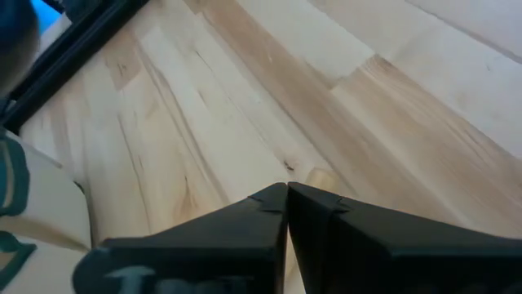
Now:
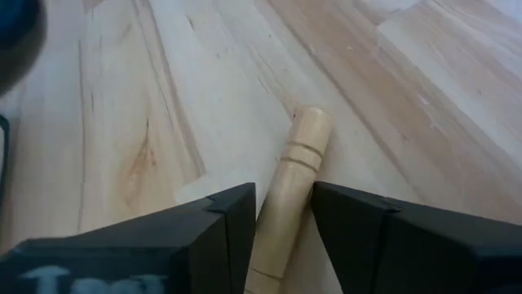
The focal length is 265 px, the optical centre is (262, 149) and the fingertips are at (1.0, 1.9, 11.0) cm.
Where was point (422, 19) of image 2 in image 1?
[359, 83]
